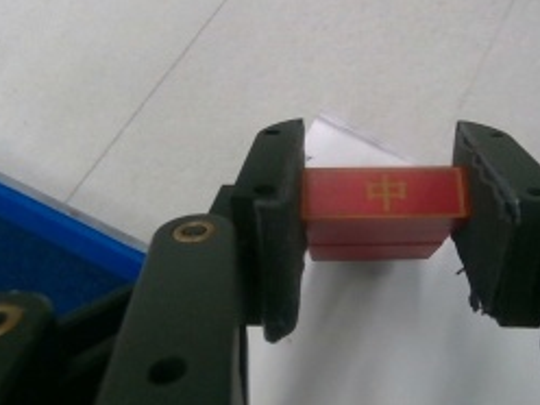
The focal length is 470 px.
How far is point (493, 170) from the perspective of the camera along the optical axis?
8.5 centimetres

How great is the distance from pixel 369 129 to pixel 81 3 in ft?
0.36

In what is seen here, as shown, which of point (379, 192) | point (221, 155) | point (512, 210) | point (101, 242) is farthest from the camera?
point (221, 155)

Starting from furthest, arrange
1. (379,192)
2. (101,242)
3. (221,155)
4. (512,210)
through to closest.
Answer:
(221,155) → (101,242) → (379,192) → (512,210)

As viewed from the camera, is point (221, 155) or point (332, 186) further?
point (221, 155)

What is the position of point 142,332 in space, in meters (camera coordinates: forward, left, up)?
(0.061, 0.015, -0.016)

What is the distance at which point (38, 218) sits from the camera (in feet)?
0.44

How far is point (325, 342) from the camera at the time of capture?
13.0cm

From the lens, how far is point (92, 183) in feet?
0.50

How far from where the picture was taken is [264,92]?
0.523ft

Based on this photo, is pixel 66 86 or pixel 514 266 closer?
pixel 514 266

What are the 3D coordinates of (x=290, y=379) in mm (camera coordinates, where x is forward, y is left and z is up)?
(128, -6, -48)

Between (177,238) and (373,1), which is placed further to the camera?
(373,1)

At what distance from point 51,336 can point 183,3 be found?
0.14 meters

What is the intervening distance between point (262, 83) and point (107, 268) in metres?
0.08

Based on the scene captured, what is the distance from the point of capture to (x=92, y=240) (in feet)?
0.43

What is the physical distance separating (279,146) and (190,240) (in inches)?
1.28

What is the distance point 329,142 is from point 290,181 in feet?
0.21

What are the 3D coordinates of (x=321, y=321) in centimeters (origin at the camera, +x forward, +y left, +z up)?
(13.2, -1.5, -3.3)

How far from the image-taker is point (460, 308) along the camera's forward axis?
129 mm

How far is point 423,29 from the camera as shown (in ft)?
0.54

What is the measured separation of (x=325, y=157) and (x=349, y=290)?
1.68 inches

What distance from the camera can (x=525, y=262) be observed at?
78mm
